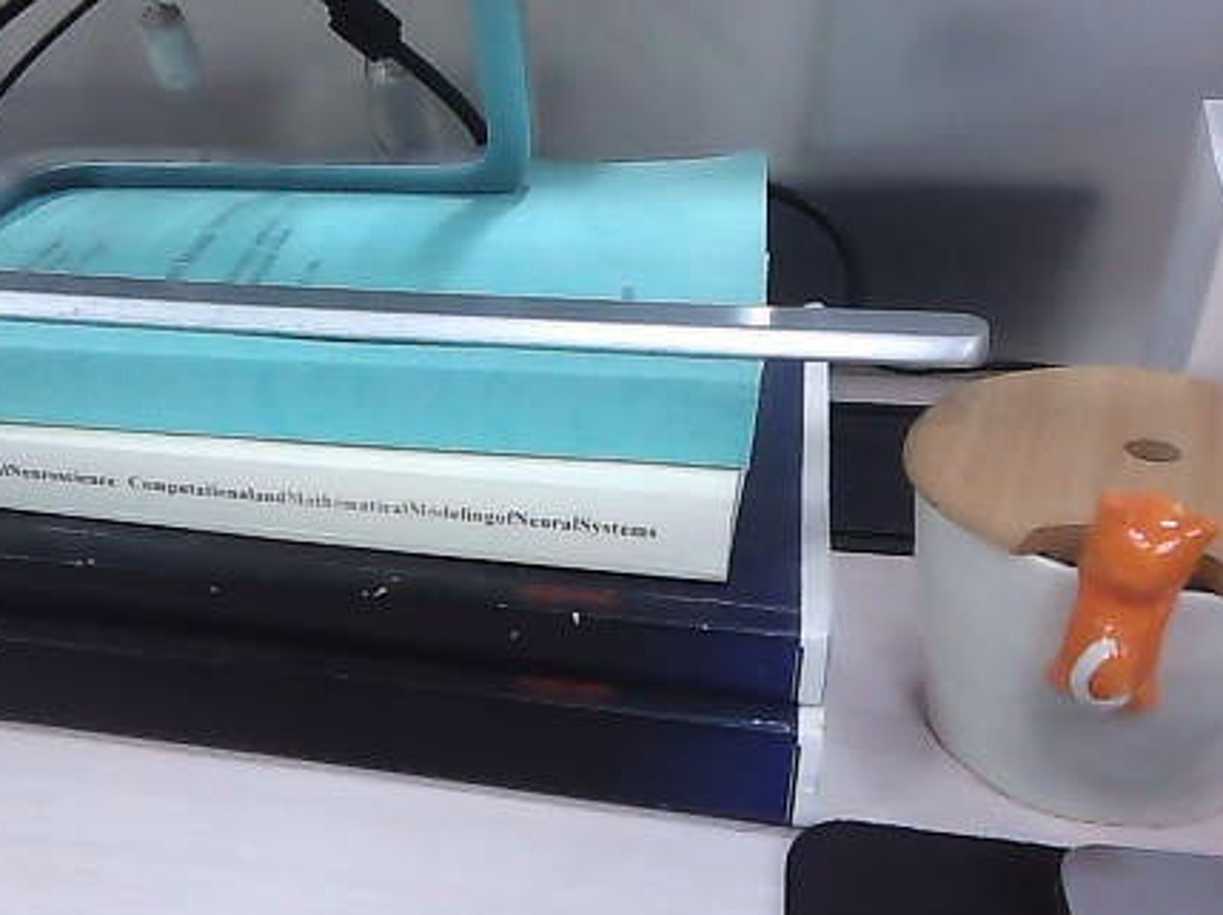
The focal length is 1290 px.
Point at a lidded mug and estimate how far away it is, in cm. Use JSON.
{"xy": [1116, 594], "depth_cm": 26.1}
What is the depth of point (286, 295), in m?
0.35
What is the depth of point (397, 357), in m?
0.34
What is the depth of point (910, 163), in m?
0.49
